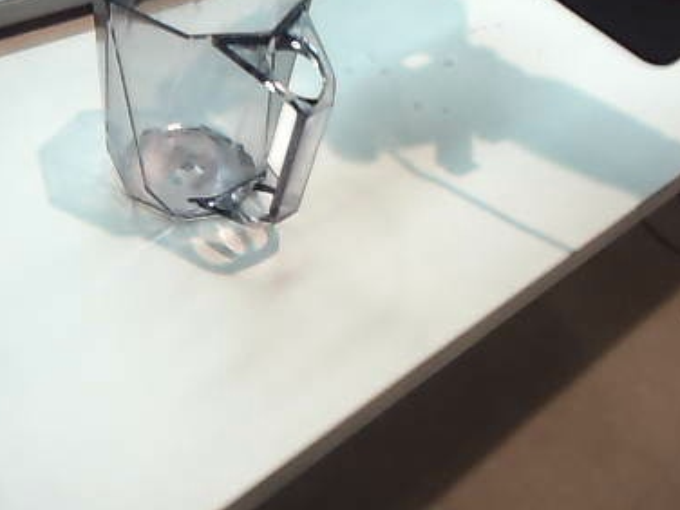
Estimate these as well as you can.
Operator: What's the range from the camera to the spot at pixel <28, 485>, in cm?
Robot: 27.2cm
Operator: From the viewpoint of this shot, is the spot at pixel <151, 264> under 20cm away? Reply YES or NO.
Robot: NO
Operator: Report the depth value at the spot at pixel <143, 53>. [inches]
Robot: 11.4in
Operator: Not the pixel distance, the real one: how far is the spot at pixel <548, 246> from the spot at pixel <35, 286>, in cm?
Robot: 23.1cm
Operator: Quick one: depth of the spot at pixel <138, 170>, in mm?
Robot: 339mm
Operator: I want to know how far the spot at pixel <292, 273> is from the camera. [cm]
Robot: 35.1cm
